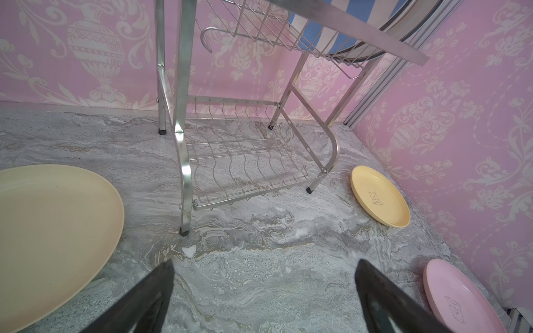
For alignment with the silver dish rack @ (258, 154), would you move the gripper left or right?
left

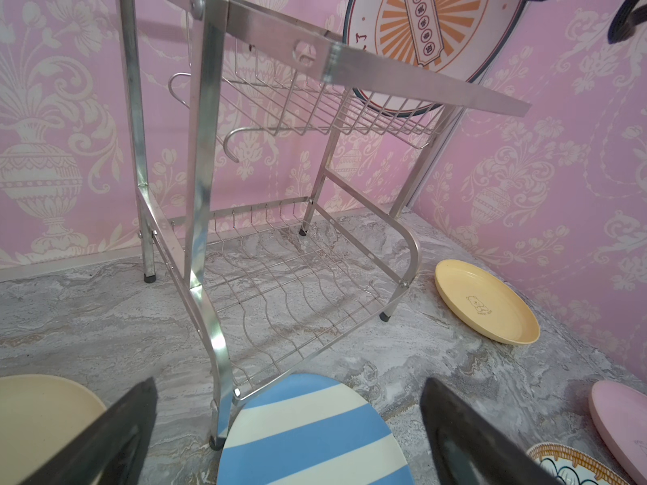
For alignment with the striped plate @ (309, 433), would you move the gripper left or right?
right

